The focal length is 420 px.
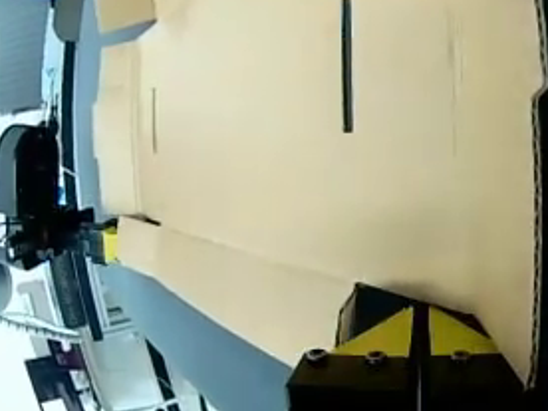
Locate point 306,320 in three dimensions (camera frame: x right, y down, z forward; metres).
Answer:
(0.010, 0.042, 0.150)

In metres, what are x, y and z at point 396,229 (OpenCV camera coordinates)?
(0.033, 0.007, 0.112)

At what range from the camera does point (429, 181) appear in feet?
0.326

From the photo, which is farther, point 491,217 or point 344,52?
point 344,52

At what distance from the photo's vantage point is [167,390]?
362.0 cm

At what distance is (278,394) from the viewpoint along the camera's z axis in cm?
18.9

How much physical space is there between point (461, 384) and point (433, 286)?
1.50 inches

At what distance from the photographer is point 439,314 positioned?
3.83 inches

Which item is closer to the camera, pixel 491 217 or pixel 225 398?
pixel 491 217

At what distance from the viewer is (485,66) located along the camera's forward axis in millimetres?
76

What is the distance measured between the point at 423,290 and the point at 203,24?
6.82 inches

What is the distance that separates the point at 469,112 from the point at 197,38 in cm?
16.9

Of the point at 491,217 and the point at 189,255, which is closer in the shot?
the point at 491,217

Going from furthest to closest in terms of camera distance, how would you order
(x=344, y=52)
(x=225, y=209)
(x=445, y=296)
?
1. (x=225, y=209)
2. (x=344, y=52)
3. (x=445, y=296)

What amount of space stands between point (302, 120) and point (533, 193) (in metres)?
0.090

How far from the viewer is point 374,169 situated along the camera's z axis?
0.116 m

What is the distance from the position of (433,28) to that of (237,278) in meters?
0.139

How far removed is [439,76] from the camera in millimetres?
92

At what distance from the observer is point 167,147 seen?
0.260 meters

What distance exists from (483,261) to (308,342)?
81 millimetres

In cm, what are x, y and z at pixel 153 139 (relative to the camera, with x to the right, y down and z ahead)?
(-8.6, -4.2, 28.4)

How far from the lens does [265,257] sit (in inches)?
6.84

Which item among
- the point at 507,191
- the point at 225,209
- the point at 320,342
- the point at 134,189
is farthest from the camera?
the point at 134,189
